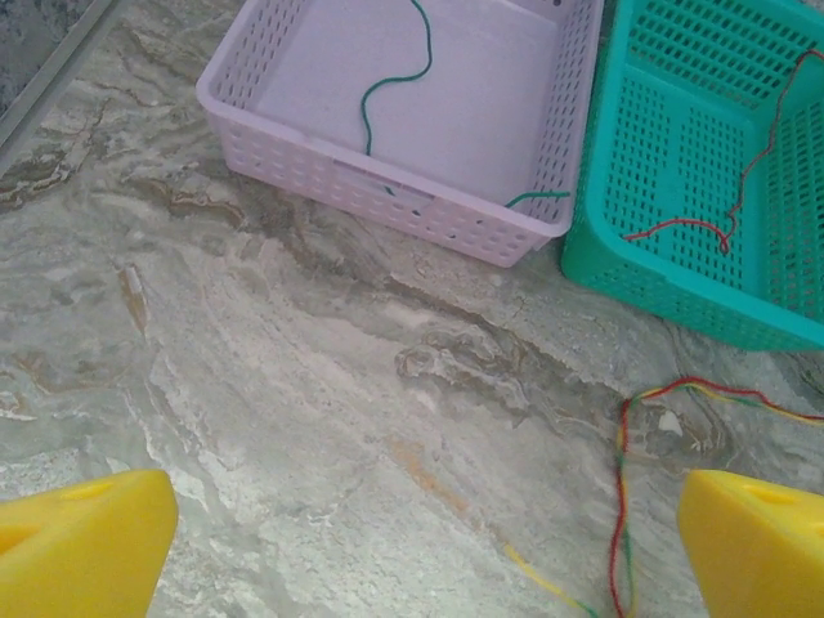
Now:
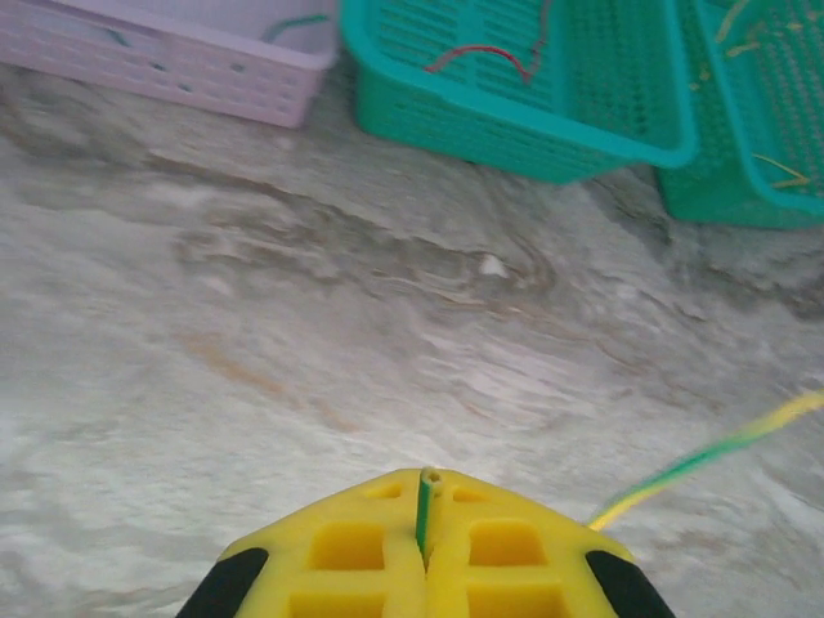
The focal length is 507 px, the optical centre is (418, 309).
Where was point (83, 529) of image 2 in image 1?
[290, 600]
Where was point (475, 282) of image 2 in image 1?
[652, 436]
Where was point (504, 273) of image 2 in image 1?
[680, 431]
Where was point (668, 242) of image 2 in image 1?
out of view
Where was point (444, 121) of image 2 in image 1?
[651, 287]
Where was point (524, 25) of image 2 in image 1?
[721, 189]
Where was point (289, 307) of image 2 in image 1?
[481, 431]
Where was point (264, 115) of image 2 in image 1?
[486, 256]
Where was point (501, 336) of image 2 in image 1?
[672, 496]
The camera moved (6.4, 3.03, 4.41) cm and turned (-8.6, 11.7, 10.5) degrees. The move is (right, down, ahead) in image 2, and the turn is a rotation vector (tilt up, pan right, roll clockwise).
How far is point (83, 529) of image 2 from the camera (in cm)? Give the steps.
Same point in image 1: (290, 600)
Lens distortion: small
With the camera's turn undone = (290, 600) rotated by (8.6, -11.7, -10.5) degrees = (237, 548)
Shift in x = 237 - 83 = 154 px
Pixels from centre = 237 - 418 = -181 px
Depth = (focal length · move right - pixels from centre · move ahead) / shift = (507 · 6.4 - (-181) · 4.41) / 154 = (3244.8 - (-798.21)) / 154 = 4043.01 / 154 = 26.3 cm
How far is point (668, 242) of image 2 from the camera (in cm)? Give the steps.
Same point in image 1: out of view, so can't triangulate
Depth ≈ 47.7 cm
